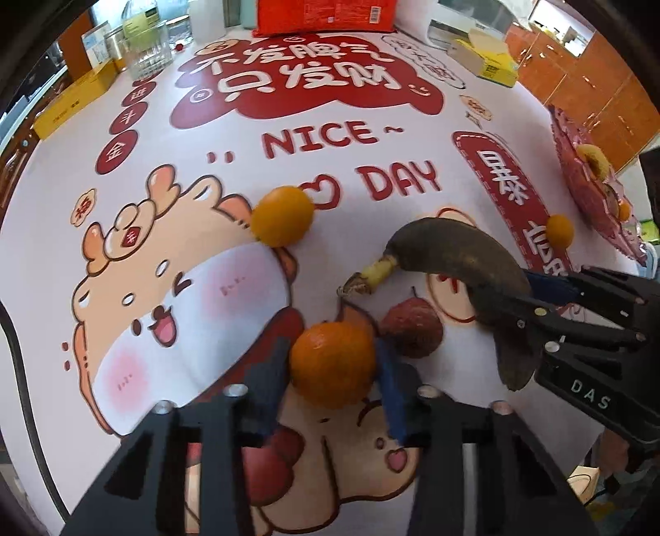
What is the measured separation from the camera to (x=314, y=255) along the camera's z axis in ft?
0.48

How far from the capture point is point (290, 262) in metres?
0.14

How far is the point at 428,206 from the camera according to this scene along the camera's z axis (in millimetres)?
169

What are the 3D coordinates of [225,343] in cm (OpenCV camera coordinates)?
(-5.5, 3.4, 12.6)

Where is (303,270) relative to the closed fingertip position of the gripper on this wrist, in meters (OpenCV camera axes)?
(-0.014, -0.040, 0.013)

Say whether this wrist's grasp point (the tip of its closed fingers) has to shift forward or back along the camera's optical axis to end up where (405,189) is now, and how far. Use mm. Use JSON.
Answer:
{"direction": "forward", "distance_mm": 41}

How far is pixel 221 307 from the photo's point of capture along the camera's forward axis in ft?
0.43

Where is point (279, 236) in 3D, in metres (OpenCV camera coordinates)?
(-0.025, -0.023, 0.129)

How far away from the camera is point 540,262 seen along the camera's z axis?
0.17 meters

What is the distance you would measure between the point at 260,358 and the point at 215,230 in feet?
0.27

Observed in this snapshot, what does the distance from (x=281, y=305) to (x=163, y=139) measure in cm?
19.2

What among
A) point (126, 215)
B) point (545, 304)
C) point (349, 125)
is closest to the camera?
point (545, 304)

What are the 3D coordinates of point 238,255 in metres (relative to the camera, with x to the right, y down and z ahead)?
(-0.053, -0.014, 0.142)

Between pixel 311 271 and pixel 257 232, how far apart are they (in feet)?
0.12

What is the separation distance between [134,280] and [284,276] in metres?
0.10

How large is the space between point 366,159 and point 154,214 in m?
0.16

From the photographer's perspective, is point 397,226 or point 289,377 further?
point 397,226

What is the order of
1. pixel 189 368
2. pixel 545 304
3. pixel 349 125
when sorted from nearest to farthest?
pixel 545 304 < pixel 189 368 < pixel 349 125

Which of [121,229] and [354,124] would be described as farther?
[354,124]

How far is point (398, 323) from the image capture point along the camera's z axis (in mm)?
118

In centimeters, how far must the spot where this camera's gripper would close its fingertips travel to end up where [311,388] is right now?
3.7

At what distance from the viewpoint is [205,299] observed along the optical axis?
132 millimetres

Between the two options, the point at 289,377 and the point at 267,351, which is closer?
the point at 289,377

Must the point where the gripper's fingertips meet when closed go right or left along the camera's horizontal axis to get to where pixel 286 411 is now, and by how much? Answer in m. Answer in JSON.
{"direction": "left", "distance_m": 0.021}

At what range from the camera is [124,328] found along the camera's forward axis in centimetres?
11.9

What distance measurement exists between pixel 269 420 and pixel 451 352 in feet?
0.38

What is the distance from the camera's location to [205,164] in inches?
6.36
